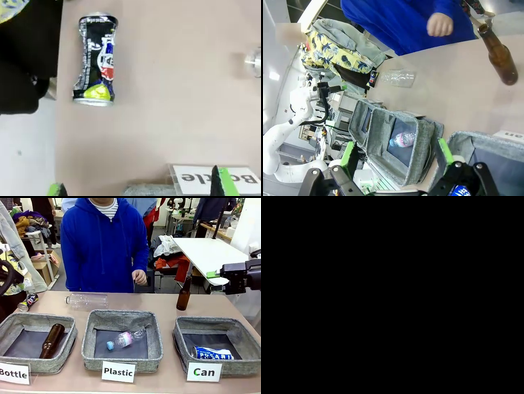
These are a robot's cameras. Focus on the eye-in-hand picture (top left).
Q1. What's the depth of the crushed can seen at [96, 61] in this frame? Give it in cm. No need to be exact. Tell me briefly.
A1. The estimated depth of the crushed can seen at [96, 61] from the camera is 30 cm.

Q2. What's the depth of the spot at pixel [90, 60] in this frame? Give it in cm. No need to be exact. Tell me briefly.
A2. The estimated depth of the spot at pixel [90, 60] from the camera is 30 cm.

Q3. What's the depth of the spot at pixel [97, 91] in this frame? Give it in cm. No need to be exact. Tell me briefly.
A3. The estimated depth of the spot at pixel [97, 91] from the camera is 29 cm.

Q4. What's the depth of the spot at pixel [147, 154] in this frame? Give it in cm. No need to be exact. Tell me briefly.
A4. The estimated depth of the spot at pixel [147, 154] from the camera is 34 cm.

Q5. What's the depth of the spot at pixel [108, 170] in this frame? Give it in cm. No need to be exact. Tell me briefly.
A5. The estimated depth of the spot at pixel [108, 170] from the camera is 33 cm.

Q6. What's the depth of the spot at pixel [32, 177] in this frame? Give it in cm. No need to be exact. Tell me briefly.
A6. The estimated depth of the spot at pixel [32, 177] from the camera is 110 cm.

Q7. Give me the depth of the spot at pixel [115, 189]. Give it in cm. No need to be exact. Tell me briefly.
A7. The distance from the camera to the spot at pixel [115, 189] is 33 cm.

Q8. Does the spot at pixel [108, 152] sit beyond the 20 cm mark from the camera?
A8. yes

